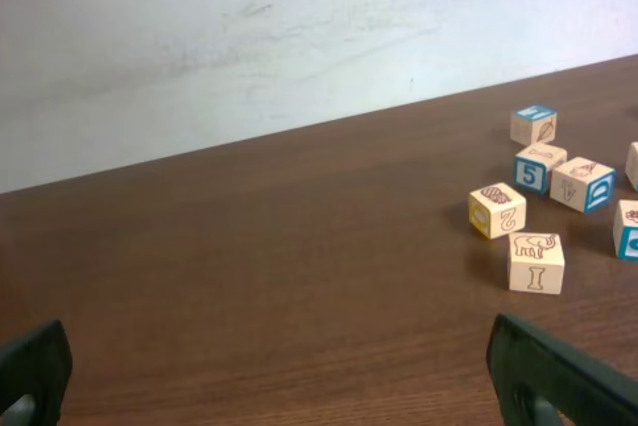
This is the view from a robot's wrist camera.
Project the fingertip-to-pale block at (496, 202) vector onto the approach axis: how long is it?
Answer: ~22.2 centimetres
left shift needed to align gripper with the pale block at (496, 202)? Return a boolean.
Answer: false
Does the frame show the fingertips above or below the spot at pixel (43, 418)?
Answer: above
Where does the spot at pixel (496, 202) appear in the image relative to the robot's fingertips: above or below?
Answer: above
